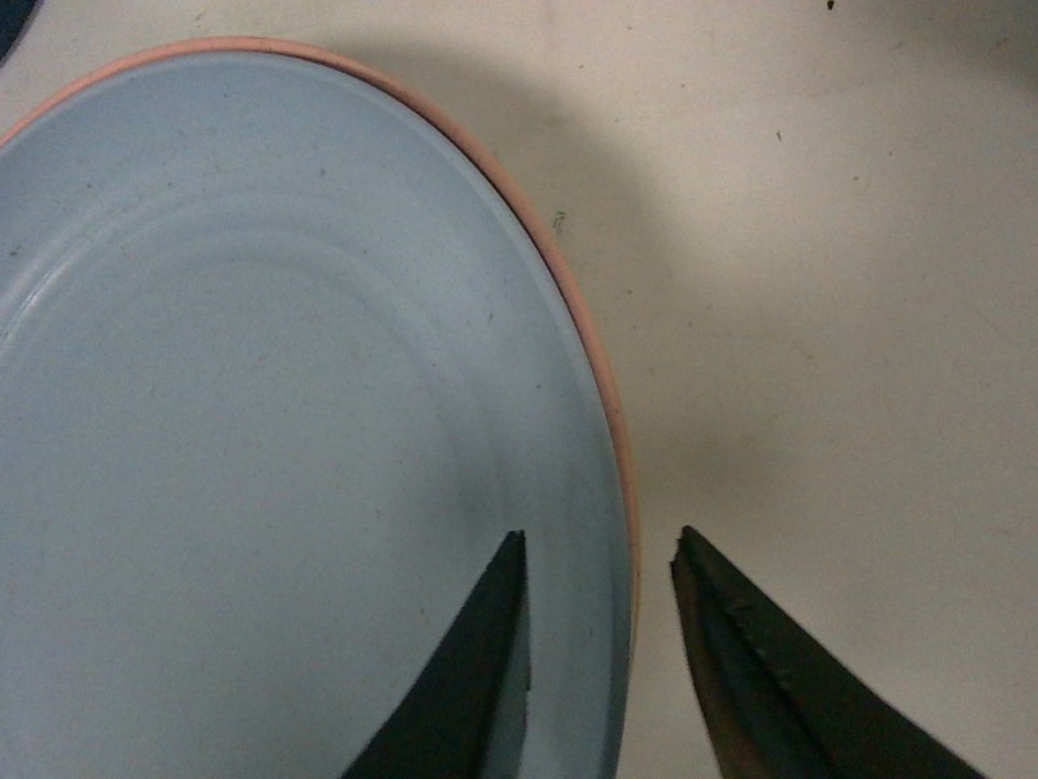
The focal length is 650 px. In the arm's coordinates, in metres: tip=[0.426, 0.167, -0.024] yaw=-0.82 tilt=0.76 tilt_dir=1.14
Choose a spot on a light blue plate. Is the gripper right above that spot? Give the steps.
Light blue plate: at (297, 380)
Where the gripper would land: (602, 536)
Gap right in the picture: about -0.073 m
Gap up in the picture: about 0.034 m
Picture right, in the arm's axes = (cos(yaw), sin(yaw)) = (cos(-0.82), sin(-0.82)) = (0.682, -0.731)
Picture up, in the arm's axes = (-sin(yaw), cos(yaw)) = (0.731, 0.682)
Move = gap right * picture right + gap up * picture up = -0.073 * (0.682, -0.731) + 0.034 * (0.731, 0.682) = (-0.025, 0.077) m
Target = tip + move = (0.426, 0.167) + (-0.025, 0.077) = (0.401, 0.244) m
Distance to move = sqrt((-0.025)^2 + 0.077^2) = 0.081 m
Lined up (within 0.02 m)? 0.081 >= 0.02, so no
